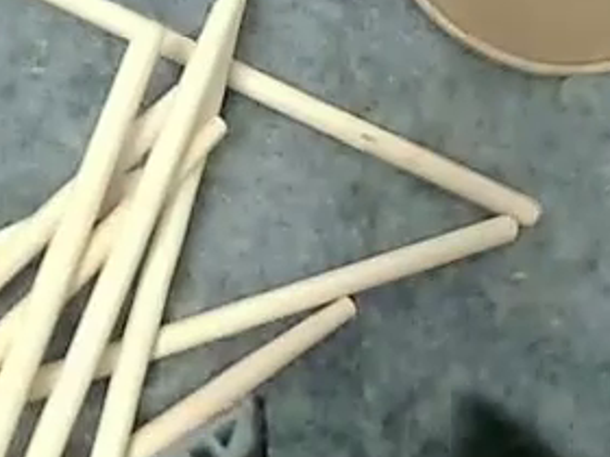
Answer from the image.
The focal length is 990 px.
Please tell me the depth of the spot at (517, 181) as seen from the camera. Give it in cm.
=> Maybe 17.3 centimeters.
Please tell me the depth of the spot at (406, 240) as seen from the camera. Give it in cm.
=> Maybe 16.8 centimeters.
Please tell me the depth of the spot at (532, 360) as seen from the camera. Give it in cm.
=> Maybe 16.5 centimeters.
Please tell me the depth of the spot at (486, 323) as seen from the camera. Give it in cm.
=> Maybe 16.5 centimeters.
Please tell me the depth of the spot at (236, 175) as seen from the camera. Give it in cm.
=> Maybe 16.8 centimeters.
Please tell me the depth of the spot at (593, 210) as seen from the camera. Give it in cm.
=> Maybe 17.3 centimeters.
